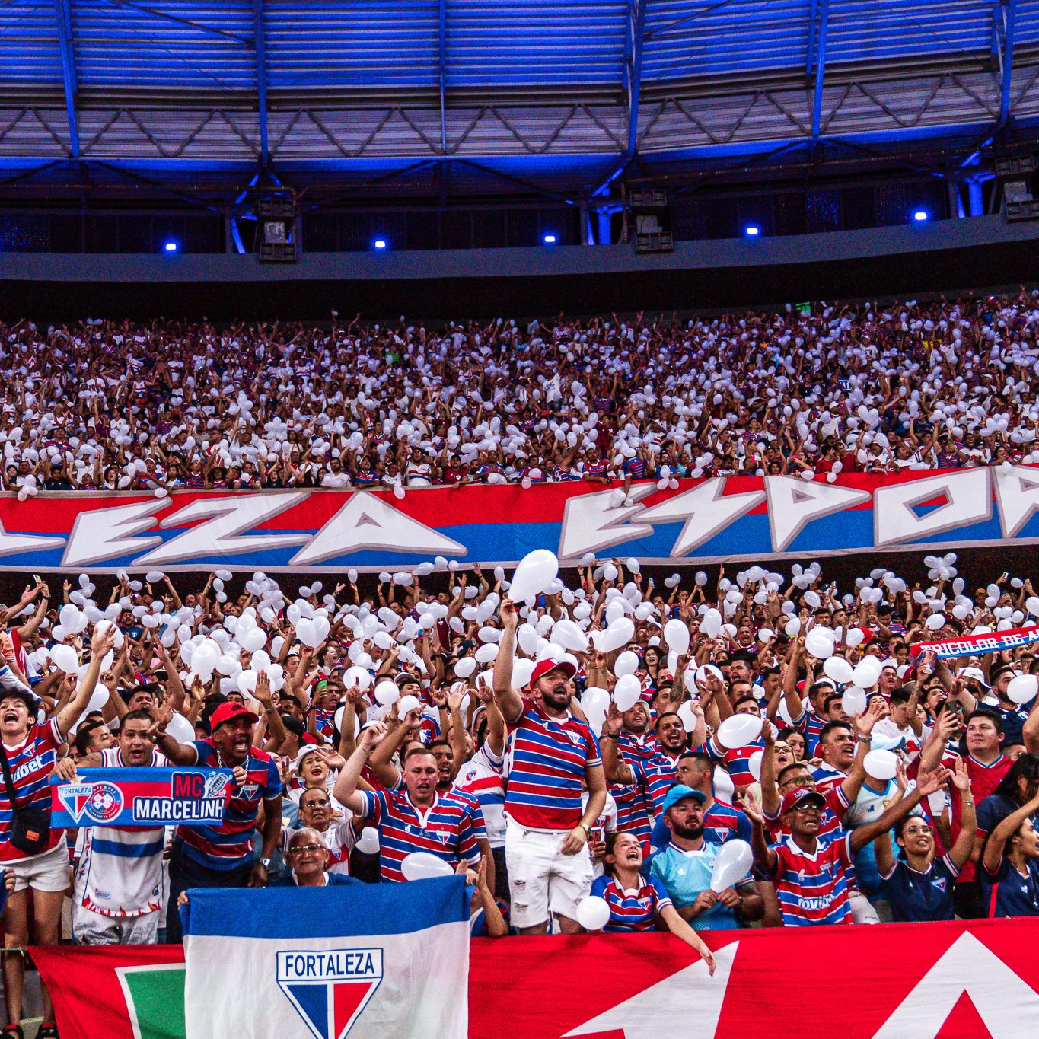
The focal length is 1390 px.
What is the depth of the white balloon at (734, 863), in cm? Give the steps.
Endpoints: (731, 839), (730, 887)
Actual size ≈ 20.5 cm
Apparent size = √((731 - 730)² + (887 - 839)²) = 48 px
Depth = focal length · actual size / apparent size = 1390 · 20.5 / 48 = 593.6 cm
